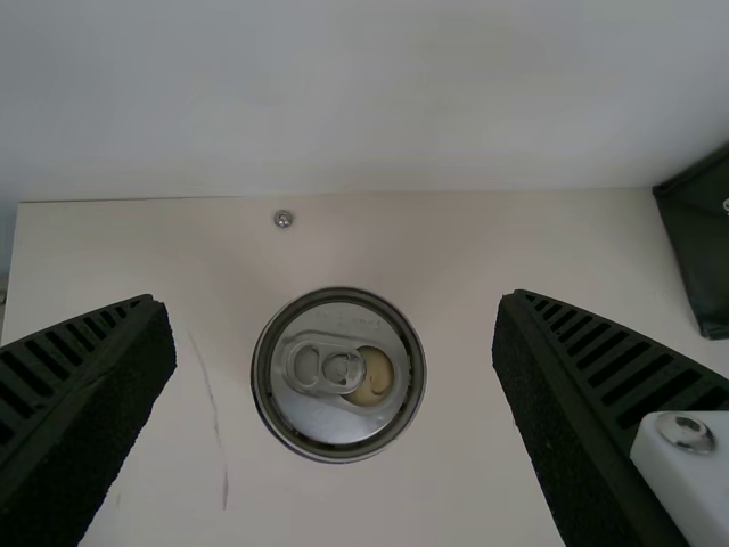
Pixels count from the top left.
Query: Please report the distance between the lens and the silver-lidded round can.
Result: 13.9 cm
Query: From this photo, how wide is the silver-lidded round can?
Result: 5.5 cm
